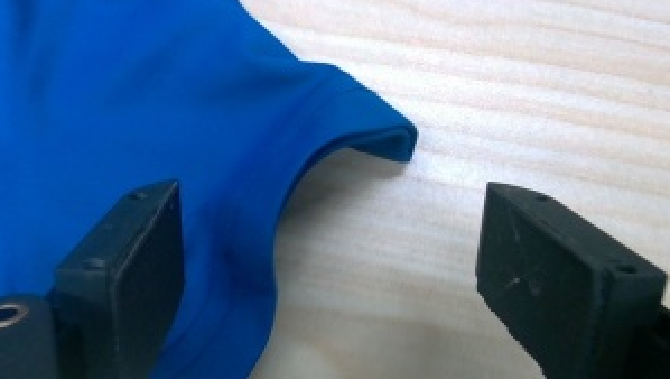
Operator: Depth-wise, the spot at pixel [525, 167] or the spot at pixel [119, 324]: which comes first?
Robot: The spot at pixel [119, 324].
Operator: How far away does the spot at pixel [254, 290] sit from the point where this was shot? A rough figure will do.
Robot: 10 cm.
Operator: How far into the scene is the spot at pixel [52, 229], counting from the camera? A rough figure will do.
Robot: 11 cm.
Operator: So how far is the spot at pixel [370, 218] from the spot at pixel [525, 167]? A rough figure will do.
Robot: 5 cm.
